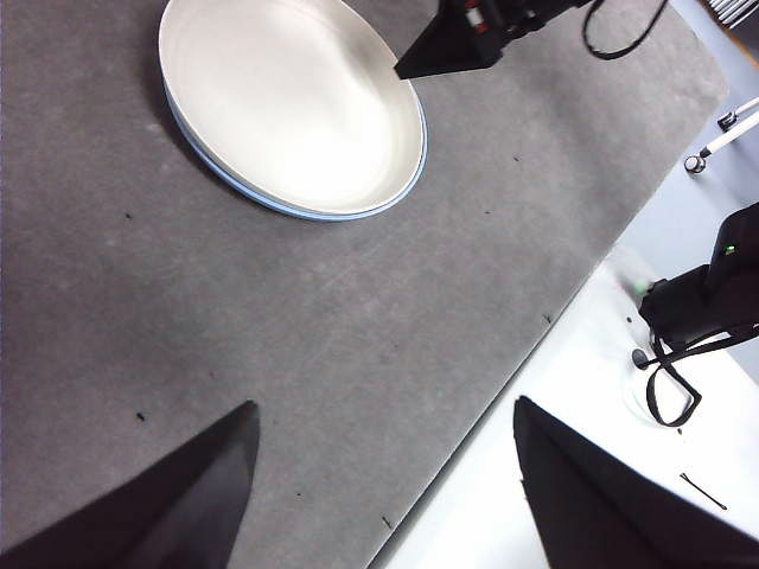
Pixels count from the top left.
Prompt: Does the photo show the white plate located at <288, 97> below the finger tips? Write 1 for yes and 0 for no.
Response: 0

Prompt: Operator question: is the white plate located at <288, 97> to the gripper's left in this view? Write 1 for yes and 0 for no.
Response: 1

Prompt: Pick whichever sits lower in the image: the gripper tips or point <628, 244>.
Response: the gripper tips

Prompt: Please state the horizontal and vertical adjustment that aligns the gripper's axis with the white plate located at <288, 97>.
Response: left by 78 mm; up by 61 mm

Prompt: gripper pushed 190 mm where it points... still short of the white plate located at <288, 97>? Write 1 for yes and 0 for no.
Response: 1

